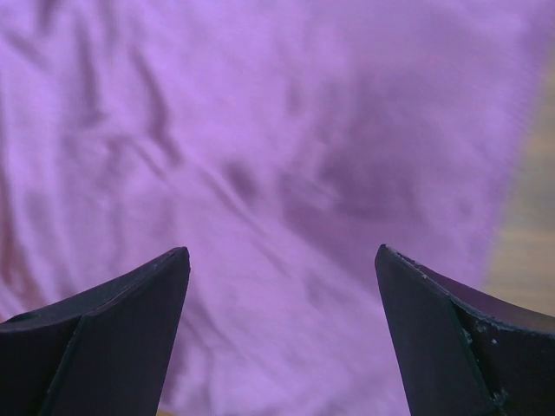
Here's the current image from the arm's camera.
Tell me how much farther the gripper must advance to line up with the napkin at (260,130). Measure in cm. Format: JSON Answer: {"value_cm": 9}
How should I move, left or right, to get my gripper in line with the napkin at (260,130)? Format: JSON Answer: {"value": "left"}
